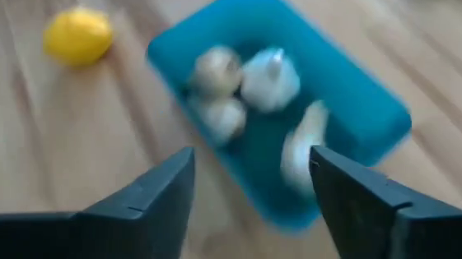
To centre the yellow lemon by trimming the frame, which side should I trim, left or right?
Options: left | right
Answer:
right
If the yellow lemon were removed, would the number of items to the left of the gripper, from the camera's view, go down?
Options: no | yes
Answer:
yes
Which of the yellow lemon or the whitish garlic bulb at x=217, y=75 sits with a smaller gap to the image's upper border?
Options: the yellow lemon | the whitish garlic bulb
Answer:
the yellow lemon
